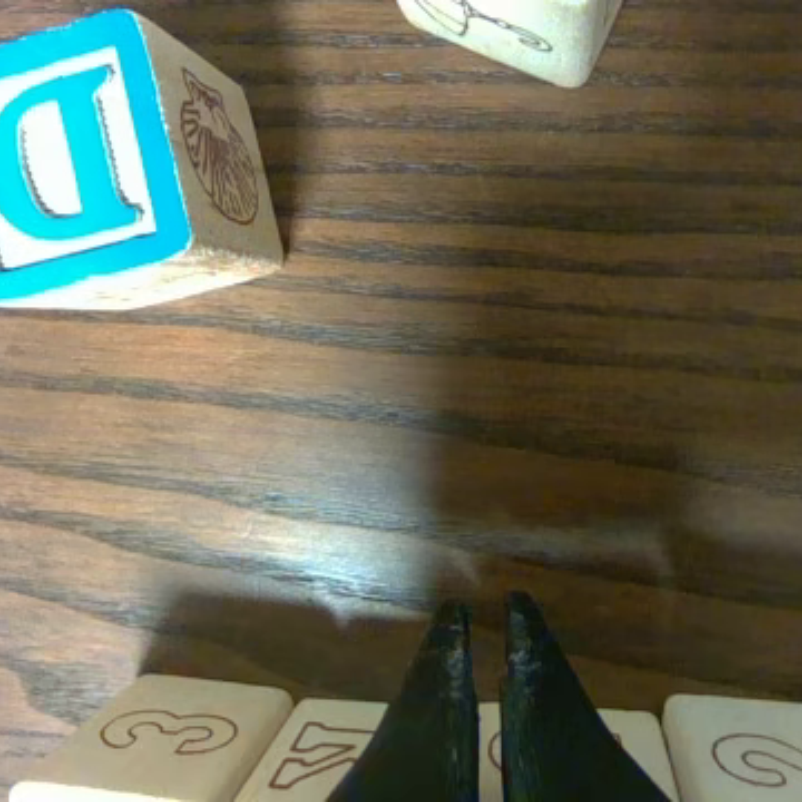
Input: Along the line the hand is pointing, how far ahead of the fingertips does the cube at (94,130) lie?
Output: Approx. 0.020 m
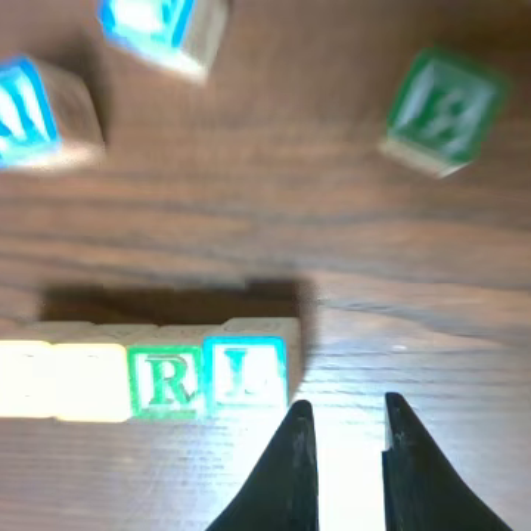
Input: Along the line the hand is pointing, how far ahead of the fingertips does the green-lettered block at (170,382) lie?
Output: Approx. 0.070 m
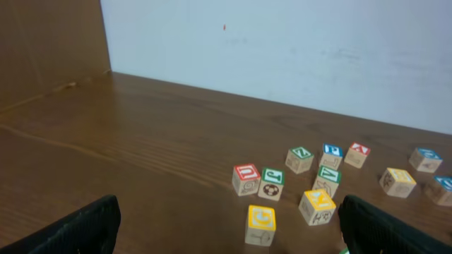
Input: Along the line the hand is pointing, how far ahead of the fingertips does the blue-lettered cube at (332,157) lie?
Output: Approx. 0.244 m
